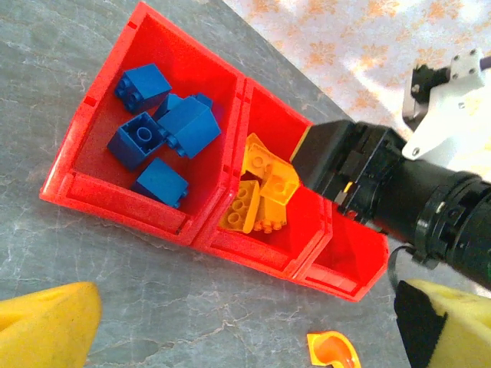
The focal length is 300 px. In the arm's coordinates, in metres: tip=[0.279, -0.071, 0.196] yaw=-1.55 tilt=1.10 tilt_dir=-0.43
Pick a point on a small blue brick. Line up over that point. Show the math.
Small blue brick: at (159, 183)
Going straight down, the gripper lands at: (87, 322)
Offset right in the image ≈ 0.026 m
Offset up in the image ≈ 0.109 m
Image right, in the arm's axes = (cos(yaw), sin(yaw)) = (cos(-1.55), sin(-1.55)) = (0.021, -1.000)
Image up, in the arm's axes = (-sin(yaw), cos(yaw)) = (1.000, 0.021)
Move = offset right * image right + offset up * image up = 0.026 * (0.021, -1.000) + 0.109 * (1.000, 0.021) = (0.110, -0.024) m
Target = tip + move = (0.279, -0.071) + (0.110, -0.024) = (0.389, -0.095) m
Distance to move = sqrt(0.110^2 + (-0.024)^2) = 0.113 m
Lined up before the move (within 0.02 m)? 0.113 >= 0.02, so no
